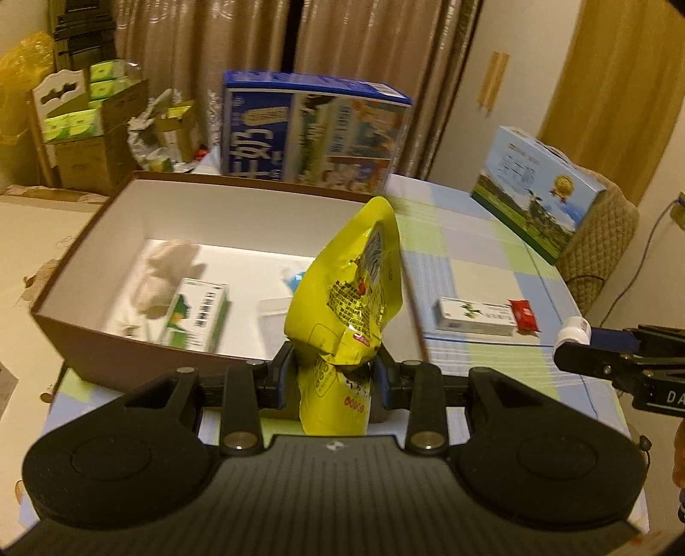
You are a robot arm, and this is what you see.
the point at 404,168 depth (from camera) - 154.7 centimeters.
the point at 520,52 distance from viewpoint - 68.9 centimeters.
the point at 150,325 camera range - 32.8 centimeters.
